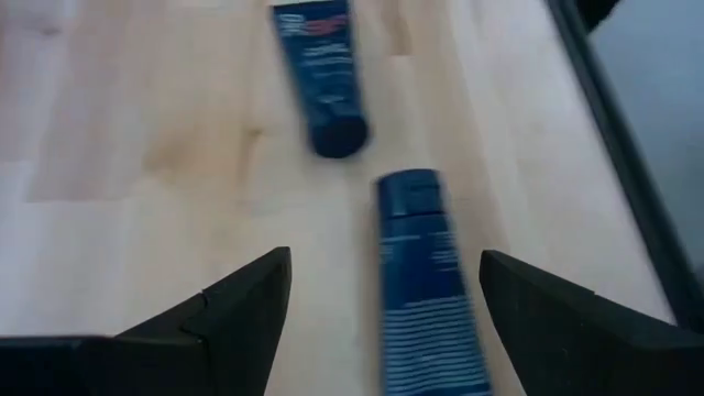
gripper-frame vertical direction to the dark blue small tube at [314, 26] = up
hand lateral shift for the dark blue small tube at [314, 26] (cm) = left by 3.2
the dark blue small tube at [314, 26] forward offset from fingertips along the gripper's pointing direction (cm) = 10.7
